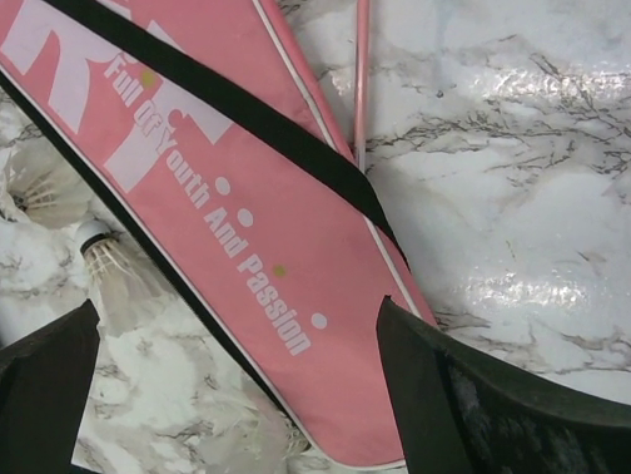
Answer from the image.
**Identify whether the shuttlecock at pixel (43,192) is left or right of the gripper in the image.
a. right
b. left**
b. left

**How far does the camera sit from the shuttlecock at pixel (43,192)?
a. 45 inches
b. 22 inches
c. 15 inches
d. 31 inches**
c. 15 inches

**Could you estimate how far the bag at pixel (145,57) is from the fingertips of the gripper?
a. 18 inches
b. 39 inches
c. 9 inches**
c. 9 inches

